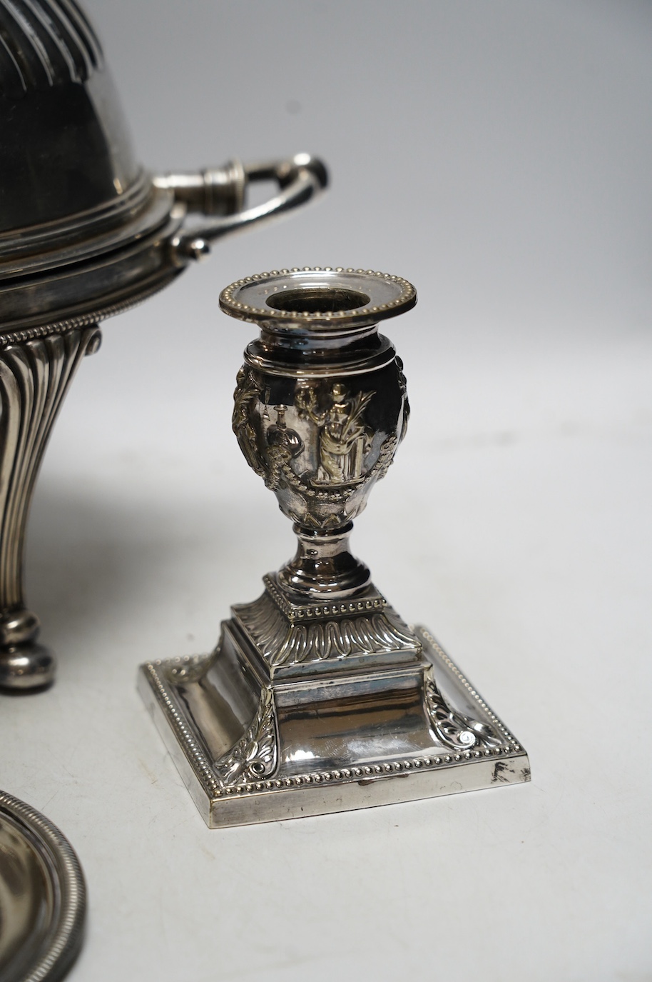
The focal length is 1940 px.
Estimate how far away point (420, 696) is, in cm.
55.9
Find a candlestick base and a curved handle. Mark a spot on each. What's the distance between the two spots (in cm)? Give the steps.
Candlestick base: pixel (324, 715), depth: about 55.1 cm
Curved handle: pixel (232, 194), depth: about 67.4 cm
Gap across the image: about 16.9 cm
Depth gap = 67.4 - 55.1 = 12.3 cm
Straight-line distance = sqrt(gap across the image^2 + depth gap^2) = sqrt(16.9^2 + 12.3^2) = 20.9 cm
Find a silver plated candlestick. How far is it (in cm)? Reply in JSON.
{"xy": [324, 610], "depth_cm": 55.7}
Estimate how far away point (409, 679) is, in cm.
55.7
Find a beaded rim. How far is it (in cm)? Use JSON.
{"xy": [318, 316], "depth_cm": 51.1}
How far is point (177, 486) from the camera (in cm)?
76.2
